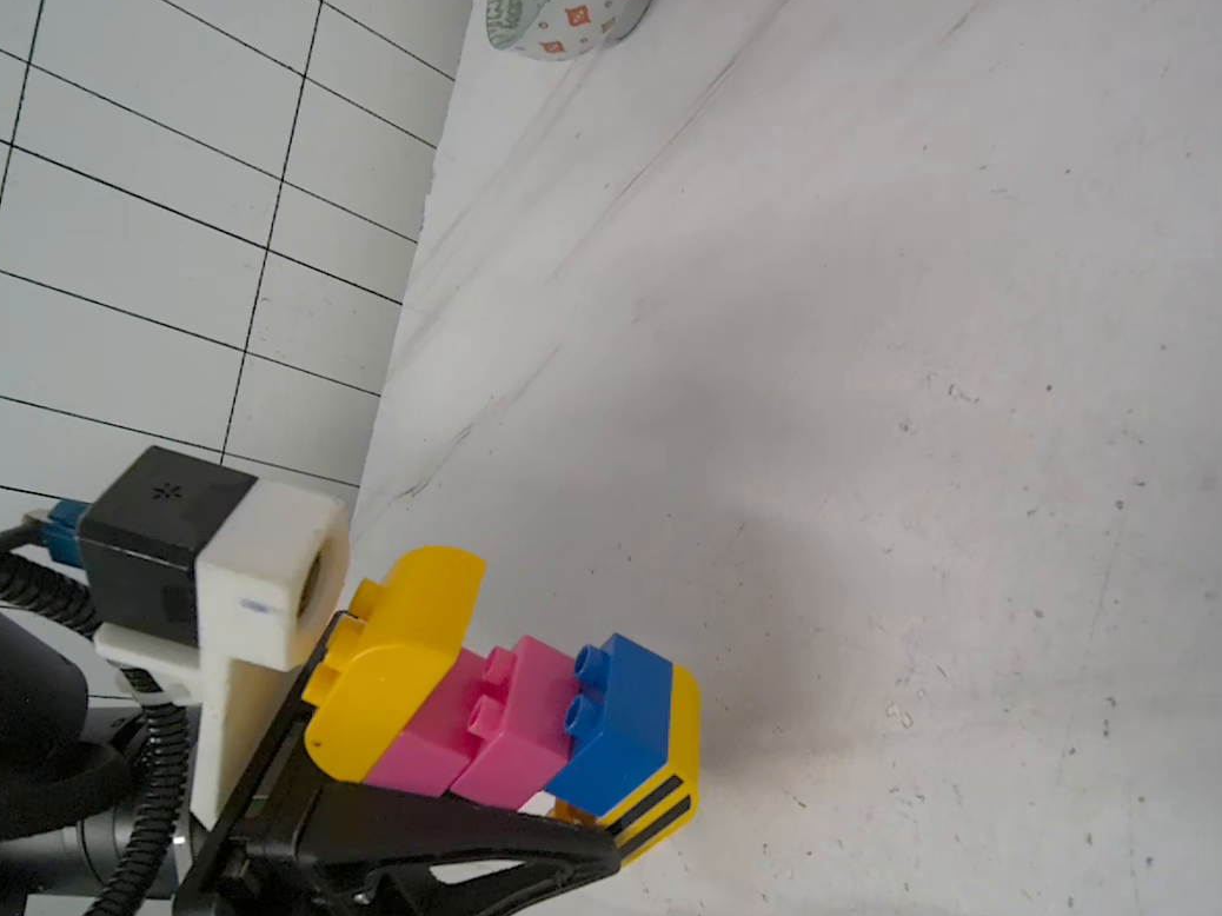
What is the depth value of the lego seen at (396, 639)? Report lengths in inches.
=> Around 7.4 inches
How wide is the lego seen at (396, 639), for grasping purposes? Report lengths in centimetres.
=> Around 2.9 centimetres
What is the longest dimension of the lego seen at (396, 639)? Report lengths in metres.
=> Around 0.063 metres
